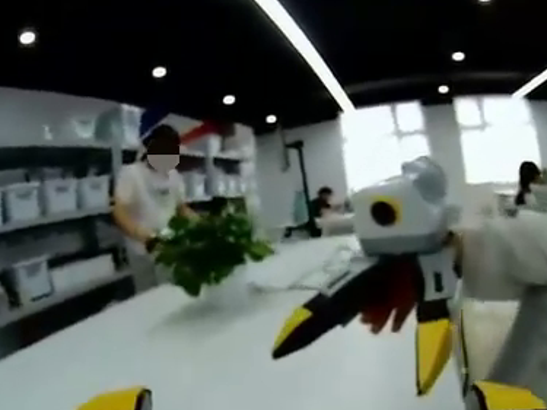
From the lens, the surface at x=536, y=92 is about 376.1 centimeters away.
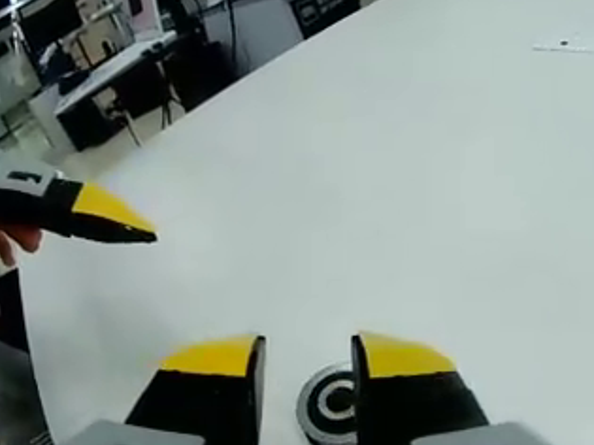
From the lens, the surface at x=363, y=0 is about 207.2 centimeters away.
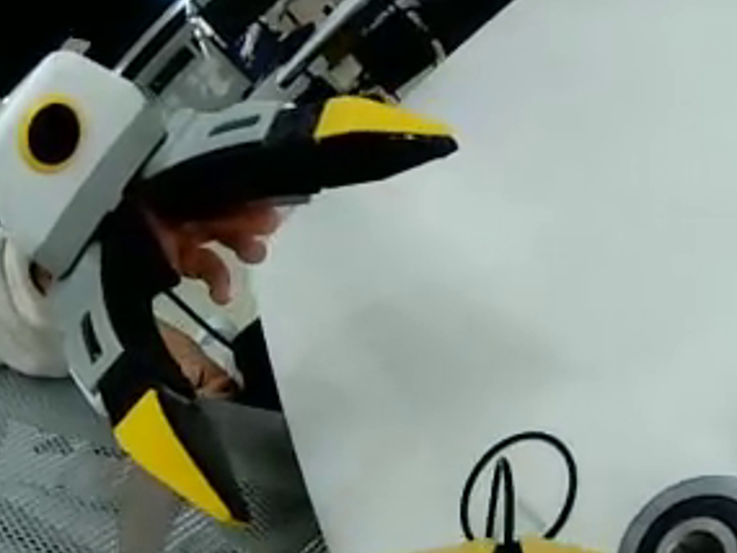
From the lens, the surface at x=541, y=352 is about 19.1 centimeters away.
